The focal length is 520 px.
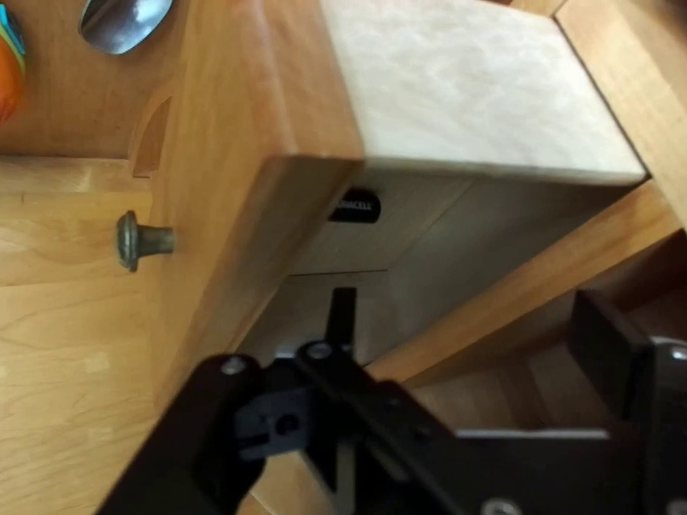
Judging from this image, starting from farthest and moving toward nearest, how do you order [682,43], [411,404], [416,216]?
[416,216] > [682,43] > [411,404]

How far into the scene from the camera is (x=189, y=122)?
158 millimetres

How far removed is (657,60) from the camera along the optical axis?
6.39 inches

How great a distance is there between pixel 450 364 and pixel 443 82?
0.162m

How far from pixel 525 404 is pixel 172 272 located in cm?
23.4

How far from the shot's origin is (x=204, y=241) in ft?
0.496

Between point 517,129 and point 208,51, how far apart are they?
8.5 centimetres

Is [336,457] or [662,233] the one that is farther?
[662,233]

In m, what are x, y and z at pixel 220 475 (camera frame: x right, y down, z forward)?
(-0.022, 0.038, 0.094)

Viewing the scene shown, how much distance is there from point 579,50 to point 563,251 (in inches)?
2.77

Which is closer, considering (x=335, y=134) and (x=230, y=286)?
(x=335, y=134)

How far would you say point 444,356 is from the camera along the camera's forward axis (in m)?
0.247

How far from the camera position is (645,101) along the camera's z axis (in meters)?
0.161

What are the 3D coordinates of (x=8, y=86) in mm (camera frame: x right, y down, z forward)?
(-180, -92, 291)

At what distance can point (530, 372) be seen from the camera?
0.335 metres

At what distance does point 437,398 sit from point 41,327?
0.261 m

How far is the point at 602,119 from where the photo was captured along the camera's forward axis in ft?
0.549

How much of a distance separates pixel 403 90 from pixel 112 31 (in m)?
0.249

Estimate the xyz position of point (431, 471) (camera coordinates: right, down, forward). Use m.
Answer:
(0.013, 0.031, 0.075)

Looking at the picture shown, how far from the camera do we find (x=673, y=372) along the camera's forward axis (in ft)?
0.356

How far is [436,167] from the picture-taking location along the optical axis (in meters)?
0.126

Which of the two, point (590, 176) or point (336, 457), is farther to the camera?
point (590, 176)

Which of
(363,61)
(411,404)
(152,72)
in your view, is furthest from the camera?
(152,72)
